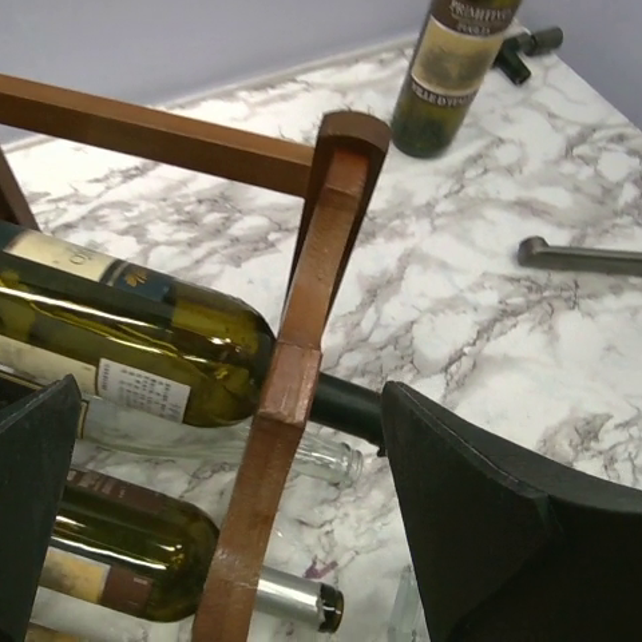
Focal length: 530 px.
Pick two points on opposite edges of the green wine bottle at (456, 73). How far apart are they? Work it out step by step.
Actual span ≈ 7.1 cm
Endpoints: (414, 55), (481, 85)
Span in the image = √((481 - 414)² + (85 - 55)²) = 73 px
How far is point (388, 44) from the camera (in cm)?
67.9
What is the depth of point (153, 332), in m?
0.25
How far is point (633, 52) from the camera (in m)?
0.64
